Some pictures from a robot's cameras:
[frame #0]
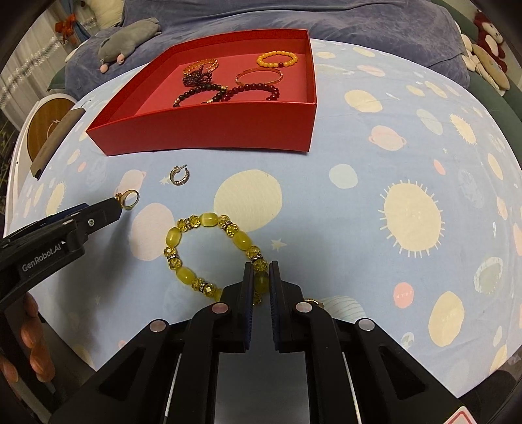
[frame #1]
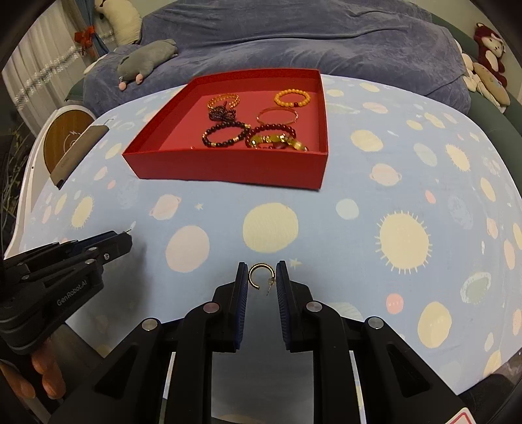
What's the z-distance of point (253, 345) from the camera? ~138 millimeters
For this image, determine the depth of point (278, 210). ~198 millimeters
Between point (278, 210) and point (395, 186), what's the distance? ~142 millimeters
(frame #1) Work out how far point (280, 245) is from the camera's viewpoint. ~180 millimeters
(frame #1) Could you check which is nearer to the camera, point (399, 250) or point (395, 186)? point (399, 250)
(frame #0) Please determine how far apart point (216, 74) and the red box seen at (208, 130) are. ~168 millimeters
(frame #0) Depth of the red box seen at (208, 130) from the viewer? ~148 millimeters
